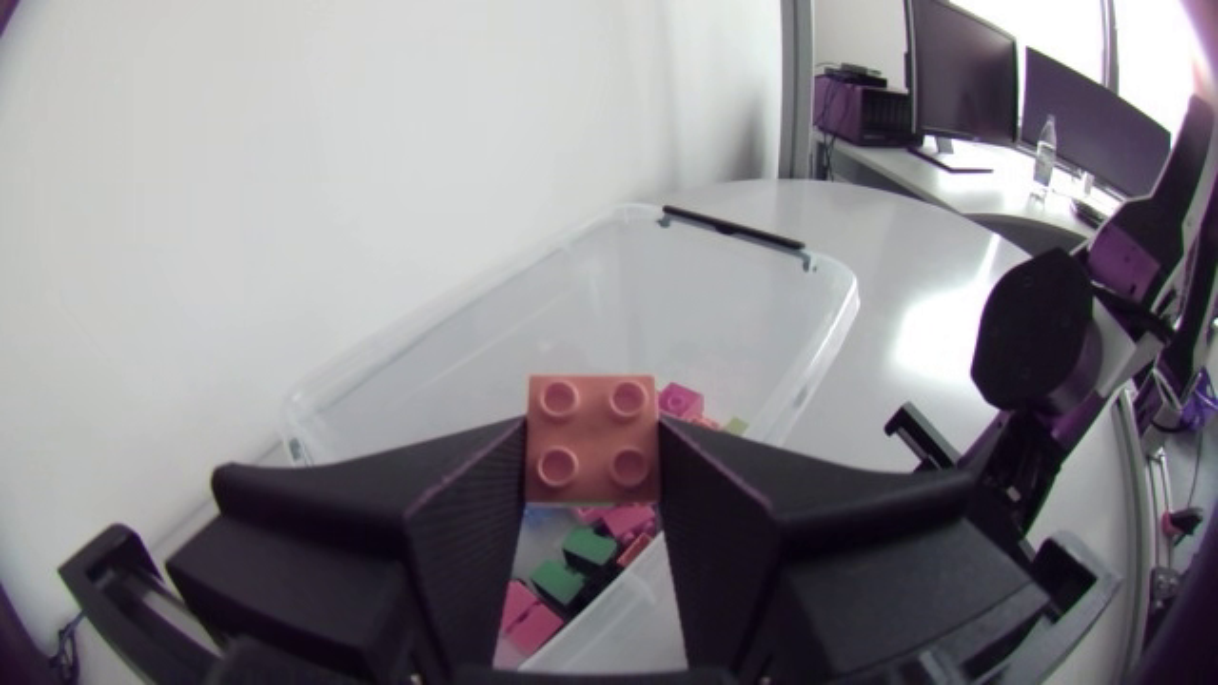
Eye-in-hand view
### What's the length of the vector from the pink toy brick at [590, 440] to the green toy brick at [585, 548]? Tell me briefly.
Close to 195 millimetres.

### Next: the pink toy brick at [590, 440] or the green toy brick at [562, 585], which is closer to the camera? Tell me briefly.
Should be the pink toy brick.

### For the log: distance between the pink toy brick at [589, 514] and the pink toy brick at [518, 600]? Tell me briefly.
Estimated: 77 millimetres.

